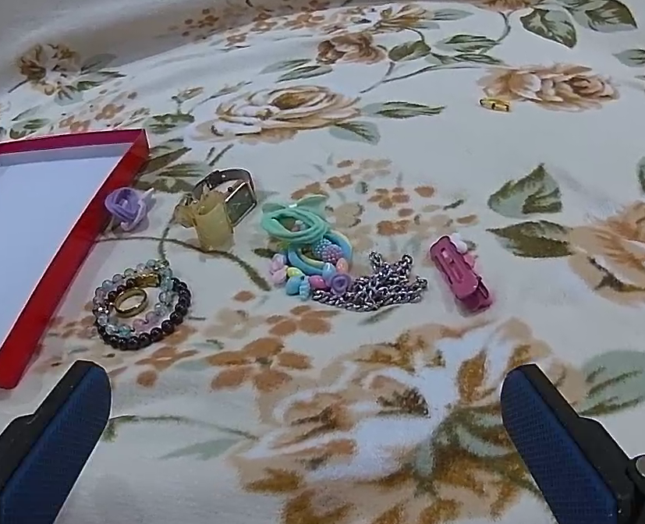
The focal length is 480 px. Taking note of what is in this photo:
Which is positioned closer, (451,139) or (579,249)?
(579,249)

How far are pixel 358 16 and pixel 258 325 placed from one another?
502 mm

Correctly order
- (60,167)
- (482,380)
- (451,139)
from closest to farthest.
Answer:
1. (482,380)
2. (451,139)
3. (60,167)

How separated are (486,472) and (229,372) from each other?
0.416ft

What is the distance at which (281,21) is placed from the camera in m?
0.60

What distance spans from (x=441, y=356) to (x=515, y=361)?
0.04 m

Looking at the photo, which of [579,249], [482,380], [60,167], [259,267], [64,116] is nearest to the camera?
[482,380]

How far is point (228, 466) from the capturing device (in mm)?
186

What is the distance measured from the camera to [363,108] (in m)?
0.44

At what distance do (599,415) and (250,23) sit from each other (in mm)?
630

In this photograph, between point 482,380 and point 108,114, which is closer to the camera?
point 482,380

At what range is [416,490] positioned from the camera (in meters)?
0.18

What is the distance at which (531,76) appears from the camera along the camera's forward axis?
0.45 meters

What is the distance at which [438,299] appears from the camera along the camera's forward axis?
0.26m

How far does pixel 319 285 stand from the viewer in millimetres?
275

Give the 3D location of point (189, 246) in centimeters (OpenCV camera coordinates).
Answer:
(-9.4, -1.1, 33.1)

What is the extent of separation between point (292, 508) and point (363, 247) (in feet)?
0.56

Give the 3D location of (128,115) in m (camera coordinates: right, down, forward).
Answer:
(-0.228, -0.170, 0.513)

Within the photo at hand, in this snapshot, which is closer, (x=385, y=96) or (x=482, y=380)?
(x=482, y=380)

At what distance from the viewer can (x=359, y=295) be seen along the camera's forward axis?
0.880ft

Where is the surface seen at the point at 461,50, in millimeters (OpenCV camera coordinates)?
(170, -252, 521)

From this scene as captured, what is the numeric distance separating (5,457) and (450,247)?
0.25m

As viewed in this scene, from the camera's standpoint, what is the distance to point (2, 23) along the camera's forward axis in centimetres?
53.6
